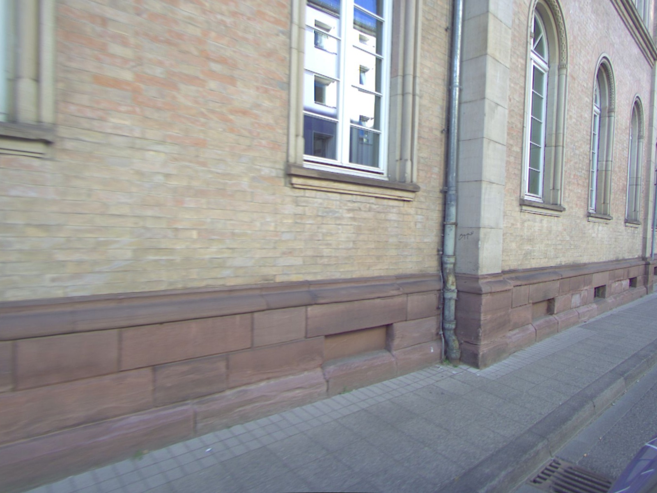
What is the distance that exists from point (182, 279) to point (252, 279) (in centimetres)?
52

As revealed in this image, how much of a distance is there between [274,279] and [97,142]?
1.45 metres

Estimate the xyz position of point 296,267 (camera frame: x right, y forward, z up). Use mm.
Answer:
(-255, 3255, -163)

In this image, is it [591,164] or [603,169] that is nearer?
[591,164]

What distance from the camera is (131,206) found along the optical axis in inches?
97.9

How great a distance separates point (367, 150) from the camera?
4.49 metres

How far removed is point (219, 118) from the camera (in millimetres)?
2802

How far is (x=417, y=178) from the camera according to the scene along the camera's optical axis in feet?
13.6

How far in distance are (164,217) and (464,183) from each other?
3140mm

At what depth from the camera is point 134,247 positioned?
8.20 feet

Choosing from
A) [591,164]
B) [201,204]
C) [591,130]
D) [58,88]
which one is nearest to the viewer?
[58,88]

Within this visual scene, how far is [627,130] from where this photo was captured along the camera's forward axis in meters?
8.65

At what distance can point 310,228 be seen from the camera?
10.9 ft

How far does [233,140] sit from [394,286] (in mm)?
1947

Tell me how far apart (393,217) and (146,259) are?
230cm

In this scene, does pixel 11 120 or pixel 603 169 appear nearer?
pixel 11 120

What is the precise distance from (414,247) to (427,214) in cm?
39

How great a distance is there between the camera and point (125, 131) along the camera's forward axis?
7.96 feet

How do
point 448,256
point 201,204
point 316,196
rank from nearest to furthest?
1. point 201,204
2. point 316,196
3. point 448,256

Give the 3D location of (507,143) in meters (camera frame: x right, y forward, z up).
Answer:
(2.10, 4.76, 1.15)

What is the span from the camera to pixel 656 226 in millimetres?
12909

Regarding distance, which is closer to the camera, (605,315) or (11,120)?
(11,120)

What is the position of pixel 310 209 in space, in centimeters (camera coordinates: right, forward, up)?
(-15, 334, 29)
